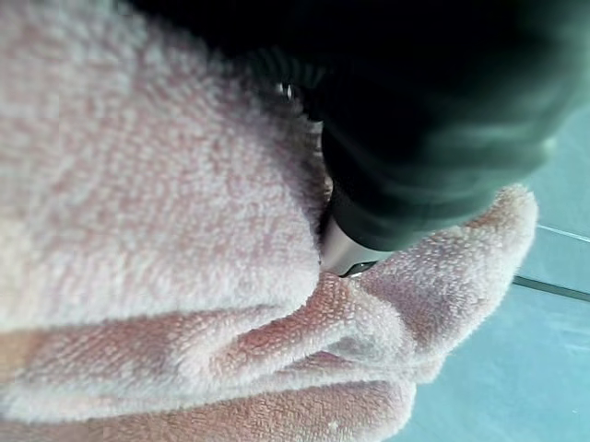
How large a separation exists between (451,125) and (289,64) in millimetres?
41

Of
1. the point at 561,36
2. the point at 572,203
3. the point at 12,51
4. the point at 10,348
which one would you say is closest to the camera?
the point at 561,36

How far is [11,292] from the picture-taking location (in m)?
0.084

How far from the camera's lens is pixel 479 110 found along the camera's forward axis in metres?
0.047

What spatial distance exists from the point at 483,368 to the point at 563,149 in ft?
0.642

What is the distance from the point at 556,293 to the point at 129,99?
333 mm

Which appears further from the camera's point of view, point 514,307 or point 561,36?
point 514,307

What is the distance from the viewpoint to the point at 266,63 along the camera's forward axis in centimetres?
7.5

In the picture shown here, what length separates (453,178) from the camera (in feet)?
0.188

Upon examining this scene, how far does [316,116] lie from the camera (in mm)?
81

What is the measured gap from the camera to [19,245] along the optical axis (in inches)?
3.28

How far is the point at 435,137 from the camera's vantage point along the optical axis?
0.165 feet

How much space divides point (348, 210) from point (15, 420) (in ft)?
0.449

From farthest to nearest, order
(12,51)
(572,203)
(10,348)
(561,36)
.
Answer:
(572,203), (10,348), (12,51), (561,36)

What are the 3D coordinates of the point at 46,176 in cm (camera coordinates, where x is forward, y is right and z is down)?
(8.2, -7.2, -1.8)

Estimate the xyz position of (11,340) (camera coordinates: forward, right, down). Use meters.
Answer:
(0.088, -0.089, 0.031)

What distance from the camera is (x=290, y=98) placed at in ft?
0.283

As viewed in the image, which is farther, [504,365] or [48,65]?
[504,365]

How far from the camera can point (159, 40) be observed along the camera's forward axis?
7.5 centimetres

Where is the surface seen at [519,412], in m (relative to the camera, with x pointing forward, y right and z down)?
(0.290, 0.219, 0.175)

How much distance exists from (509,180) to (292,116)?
0.061 meters

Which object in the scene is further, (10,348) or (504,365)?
(504,365)

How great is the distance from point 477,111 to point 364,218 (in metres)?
0.033
